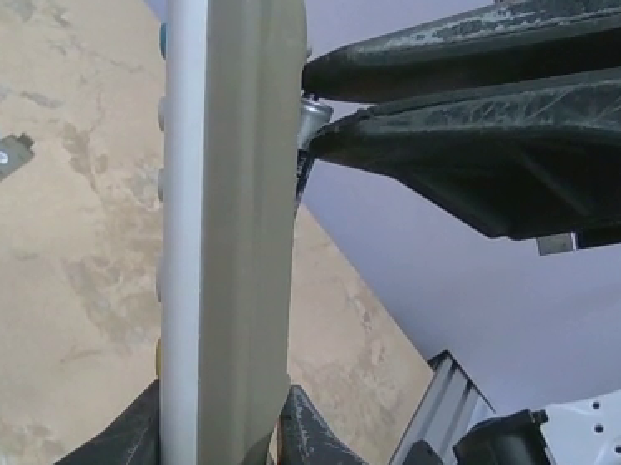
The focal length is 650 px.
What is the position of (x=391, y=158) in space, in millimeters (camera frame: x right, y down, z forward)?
(17, -15, 138)

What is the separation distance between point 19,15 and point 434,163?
573 millimetres

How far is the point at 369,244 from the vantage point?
0.814m

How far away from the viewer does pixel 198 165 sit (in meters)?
0.096

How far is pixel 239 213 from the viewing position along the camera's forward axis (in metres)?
0.098

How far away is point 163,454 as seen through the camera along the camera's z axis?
10.0 centimetres

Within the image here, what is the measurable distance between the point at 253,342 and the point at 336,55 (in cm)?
6.1

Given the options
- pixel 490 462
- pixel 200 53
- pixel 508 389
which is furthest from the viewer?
pixel 508 389

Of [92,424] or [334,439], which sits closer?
[334,439]

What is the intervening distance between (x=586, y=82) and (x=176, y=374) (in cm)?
9.0

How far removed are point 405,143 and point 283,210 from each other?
0.113 ft

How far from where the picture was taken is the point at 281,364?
112 millimetres

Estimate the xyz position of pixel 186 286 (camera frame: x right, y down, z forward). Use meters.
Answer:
(-0.019, 0.008, 0.098)

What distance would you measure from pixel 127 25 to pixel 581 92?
70.0 centimetres

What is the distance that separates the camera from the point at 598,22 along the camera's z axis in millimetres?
128

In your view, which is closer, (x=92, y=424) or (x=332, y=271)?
(x=92, y=424)

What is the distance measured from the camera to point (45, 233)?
45.6cm

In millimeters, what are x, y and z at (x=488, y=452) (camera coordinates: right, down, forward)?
(134, 166, 484)

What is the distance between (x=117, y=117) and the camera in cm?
61.4

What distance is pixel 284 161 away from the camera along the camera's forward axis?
107 millimetres

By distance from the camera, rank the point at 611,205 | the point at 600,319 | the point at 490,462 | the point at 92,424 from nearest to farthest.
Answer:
the point at 611,205, the point at 92,424, the point at 490,462, the point at 600,319

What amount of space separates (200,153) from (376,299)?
2.291 ft

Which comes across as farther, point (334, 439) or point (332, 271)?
point (332, 271)
